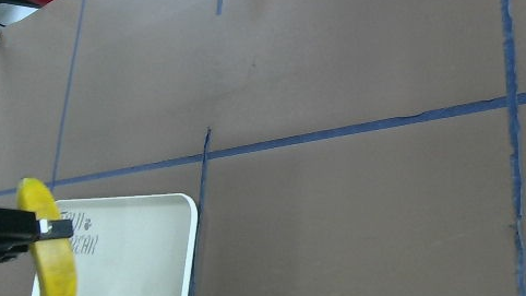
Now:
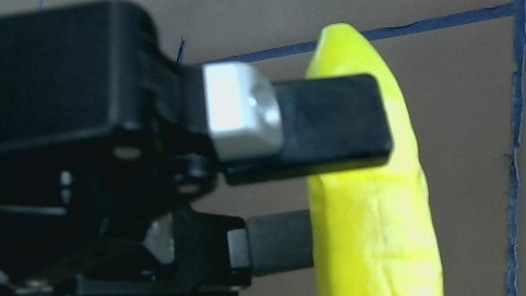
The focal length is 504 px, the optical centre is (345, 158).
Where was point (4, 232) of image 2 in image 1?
moved
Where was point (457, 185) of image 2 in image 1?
[470, 253]
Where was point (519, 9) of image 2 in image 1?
[512, 101]
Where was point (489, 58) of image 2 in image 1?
[489, 143]
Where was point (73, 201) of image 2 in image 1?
moved
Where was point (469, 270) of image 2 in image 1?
out of view
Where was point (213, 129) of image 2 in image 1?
moved
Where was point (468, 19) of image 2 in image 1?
[468, 109]
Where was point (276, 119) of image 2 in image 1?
moved
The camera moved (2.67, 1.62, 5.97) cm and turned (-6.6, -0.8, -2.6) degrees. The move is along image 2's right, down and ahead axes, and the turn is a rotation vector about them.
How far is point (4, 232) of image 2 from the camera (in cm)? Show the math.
In image 1: it moved, so can't triangulate
Estimated depth ~ 11.6 cm
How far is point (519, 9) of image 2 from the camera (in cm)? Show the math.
In image 1: (512, 101)
Lens distortion: small
With the camera's turn undone = (512, 101) rotated by (6.6, 0.8, 2.6) degrees = (527, 49)
Disparity in y = 49 - 9 = 40 px
Pixels from centre = 49 - 158 = -109 px
Depth = (focal length * move down - pixels from centre * move ahead) / disparity = (504 * 1.62 - (-109) * 5.97) / 40 = (816.48 - (-650.73)) / 40 = 1467.21 / 40 = 36.7 cm
